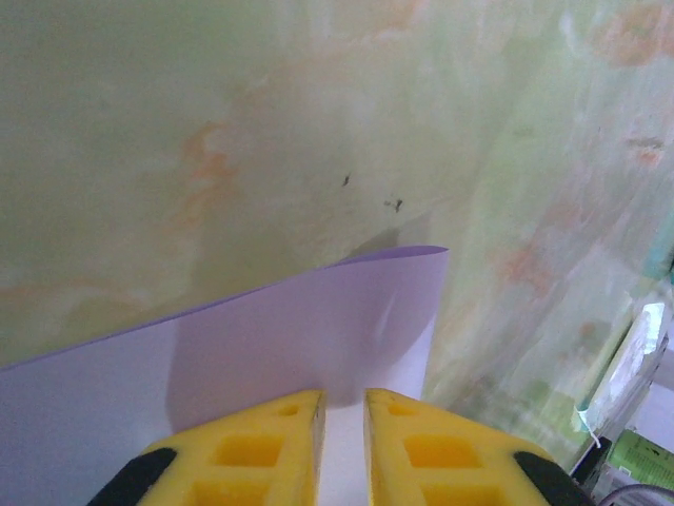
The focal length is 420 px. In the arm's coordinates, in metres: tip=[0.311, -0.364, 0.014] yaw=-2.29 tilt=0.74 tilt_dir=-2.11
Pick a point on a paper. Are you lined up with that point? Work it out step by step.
Paper: pixel (344, 327)
Spot straight below the gripper: (341, 382)
Offset right in the picture ≈ 0.000 m
Offset up in the picture ≈ 0.016 m
Picture right, in the arm's axes = (cos(yaw), sin(yaw)) = (cos(-2.29), sin(-2.29)) = (-0.659, -0.752)
Picture up, in the arm's axes = (-sin(yaw), cos(yaw)) = (0.752, -0.659)
Move = offset right × picture right + offset up × picture up = 0.000 × (-0.659, -0.752) + 0.016 × (0.752, -0.659) = (0.012, -0.011) m
Goal = tip + move = (0.311, -0.364) + (0.012, -0.011) = (0.323, -0.375) m
Distance to move = √(0.012² + (-0.011)²) = 0.016 m
Lined up (within 0.02 m)? 0.016 < 0.02, so yes
